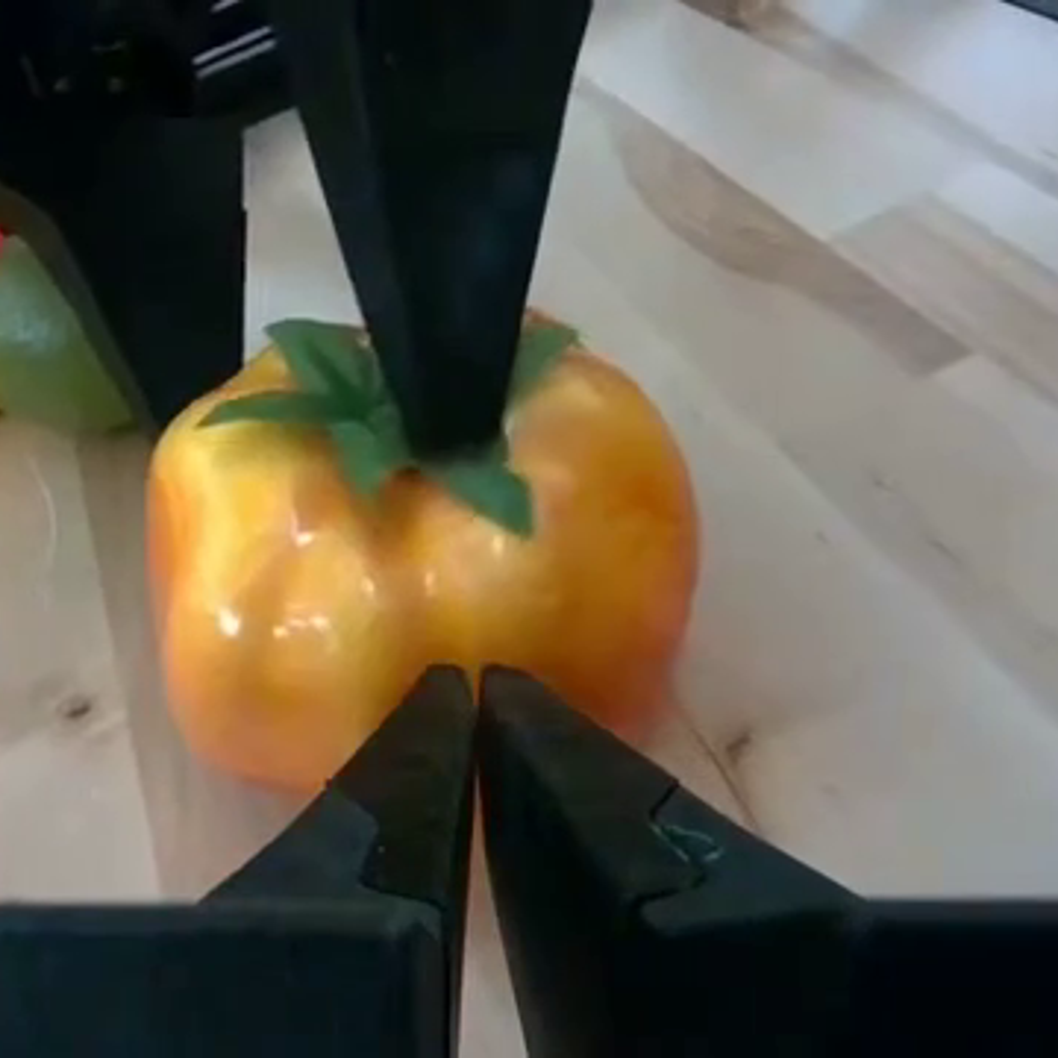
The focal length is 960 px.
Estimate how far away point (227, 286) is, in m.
0.183
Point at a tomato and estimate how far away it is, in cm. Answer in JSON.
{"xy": [330, 586], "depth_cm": 11.4}
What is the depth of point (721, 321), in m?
0.206
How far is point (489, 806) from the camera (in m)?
0.094
